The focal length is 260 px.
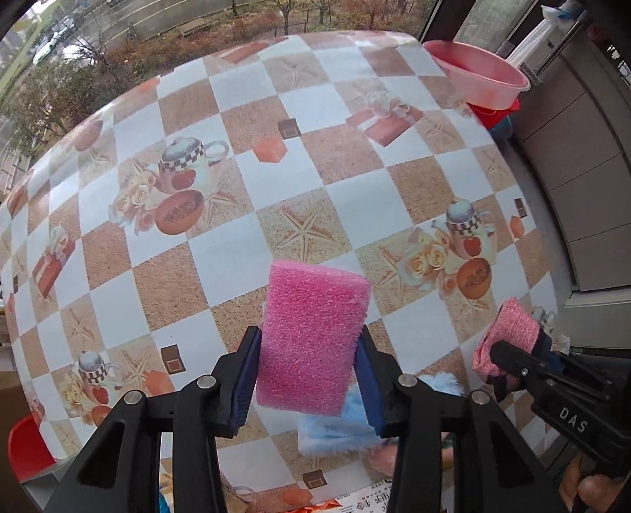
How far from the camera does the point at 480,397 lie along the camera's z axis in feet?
0.20

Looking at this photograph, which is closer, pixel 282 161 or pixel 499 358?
pixel 499 358

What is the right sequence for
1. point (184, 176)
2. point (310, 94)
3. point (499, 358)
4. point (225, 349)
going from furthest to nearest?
1. point (310, 94)
2. point (184, 176)
3. point (225, 349)
4. point (499, 358)

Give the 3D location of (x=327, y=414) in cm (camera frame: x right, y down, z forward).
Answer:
(0.7, 7.6, 10.6)

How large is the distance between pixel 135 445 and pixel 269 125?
0.27m

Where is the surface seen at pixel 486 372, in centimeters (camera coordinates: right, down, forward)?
(14.2, 9.3, 15.9)

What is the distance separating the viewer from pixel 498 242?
23.7 cm

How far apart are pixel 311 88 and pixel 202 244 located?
0.21 meters

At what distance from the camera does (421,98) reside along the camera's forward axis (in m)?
0.26

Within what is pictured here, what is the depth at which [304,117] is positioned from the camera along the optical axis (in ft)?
0.78

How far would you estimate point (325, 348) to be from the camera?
105 mm

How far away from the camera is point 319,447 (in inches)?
5.86

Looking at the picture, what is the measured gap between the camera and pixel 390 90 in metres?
0.26

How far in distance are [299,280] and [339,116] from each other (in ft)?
0.70

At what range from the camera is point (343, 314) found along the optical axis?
0.346 feet

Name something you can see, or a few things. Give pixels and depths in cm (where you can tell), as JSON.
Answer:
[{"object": "checkered table", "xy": [238, 256], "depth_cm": 20.9}, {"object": "pink foam sponge", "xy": [312, 334], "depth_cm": 10.4}, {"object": "pink basin", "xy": [482, 75]}]

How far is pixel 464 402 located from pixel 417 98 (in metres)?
0.33
